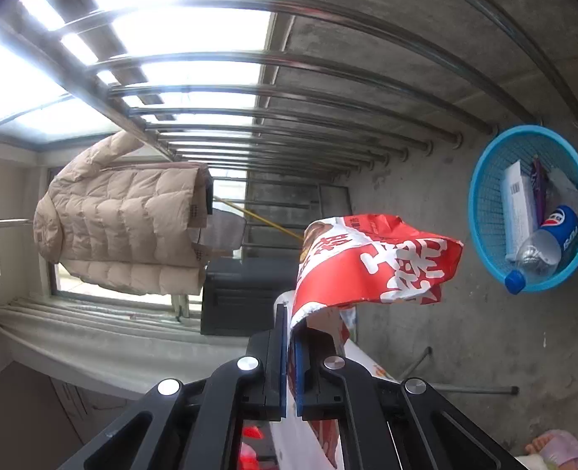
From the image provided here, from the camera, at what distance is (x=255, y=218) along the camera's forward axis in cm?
161.7

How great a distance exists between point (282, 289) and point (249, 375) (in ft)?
3.884

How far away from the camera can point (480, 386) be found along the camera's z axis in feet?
1.350

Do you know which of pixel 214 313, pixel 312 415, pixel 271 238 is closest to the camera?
pixel 312 415

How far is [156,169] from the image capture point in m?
0.938

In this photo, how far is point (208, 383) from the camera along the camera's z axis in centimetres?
6.4

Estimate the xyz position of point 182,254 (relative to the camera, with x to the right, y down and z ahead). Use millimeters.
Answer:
(-397, 69, 904)

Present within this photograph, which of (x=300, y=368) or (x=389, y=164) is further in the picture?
(x=389, y=164)

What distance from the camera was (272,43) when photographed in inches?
18.86

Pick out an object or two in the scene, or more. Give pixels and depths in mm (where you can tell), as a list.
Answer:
- red-and-white snack bag (373, 263): 96 mm
- clear Pepsi bottle (545, 250)
- white box (517, 213)

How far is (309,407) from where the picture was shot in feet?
0.203

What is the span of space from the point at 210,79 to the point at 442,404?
74.0 centimetres

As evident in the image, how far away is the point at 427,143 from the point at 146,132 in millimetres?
992

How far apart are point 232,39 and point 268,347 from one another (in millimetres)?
614

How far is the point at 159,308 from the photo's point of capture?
1563 mm

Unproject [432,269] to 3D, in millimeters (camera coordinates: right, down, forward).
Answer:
(62, 14, 98)

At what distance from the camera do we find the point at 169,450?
0.137ft

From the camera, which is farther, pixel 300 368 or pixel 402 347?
pixel 402 347
